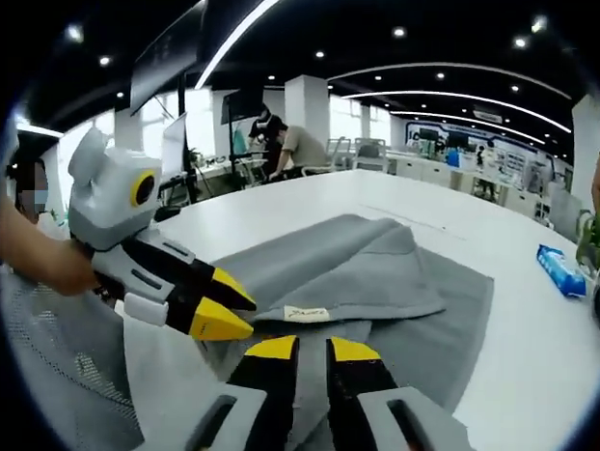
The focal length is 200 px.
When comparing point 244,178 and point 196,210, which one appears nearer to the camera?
point 196,210

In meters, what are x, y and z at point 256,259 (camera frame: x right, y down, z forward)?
(-0.067, 0.051, 0.303)

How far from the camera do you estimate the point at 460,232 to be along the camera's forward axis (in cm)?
36.3

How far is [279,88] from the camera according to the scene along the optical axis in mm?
3872

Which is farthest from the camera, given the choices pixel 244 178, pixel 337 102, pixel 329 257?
pixel 337 102

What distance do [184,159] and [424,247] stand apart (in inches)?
31.78

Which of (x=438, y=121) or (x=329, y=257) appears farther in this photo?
(x=438, y=121)

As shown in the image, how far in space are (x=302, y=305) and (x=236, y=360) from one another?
0.272 feet

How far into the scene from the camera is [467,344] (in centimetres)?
12.7

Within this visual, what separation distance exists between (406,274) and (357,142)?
2516mm

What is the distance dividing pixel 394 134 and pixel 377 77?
7.778 ft

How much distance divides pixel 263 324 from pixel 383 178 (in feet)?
3.081

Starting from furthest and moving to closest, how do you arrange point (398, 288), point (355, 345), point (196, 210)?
1. point (196, 210)
2. point (398, 288)
3. point (355, 345)

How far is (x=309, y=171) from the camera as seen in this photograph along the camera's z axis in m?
1.880

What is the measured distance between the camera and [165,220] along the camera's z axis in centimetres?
52.5

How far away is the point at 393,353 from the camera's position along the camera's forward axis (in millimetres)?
142

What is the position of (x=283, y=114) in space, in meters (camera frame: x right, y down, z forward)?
(-0.399, -2.520, 4.129)

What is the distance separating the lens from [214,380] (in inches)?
4.93

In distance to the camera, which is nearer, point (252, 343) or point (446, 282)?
point (252, 343)

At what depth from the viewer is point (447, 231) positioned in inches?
14.62

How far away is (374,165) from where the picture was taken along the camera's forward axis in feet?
7.835

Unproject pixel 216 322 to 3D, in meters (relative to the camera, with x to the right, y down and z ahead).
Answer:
(-0.058, 0.064, 0.119)

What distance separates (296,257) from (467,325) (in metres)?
0.238
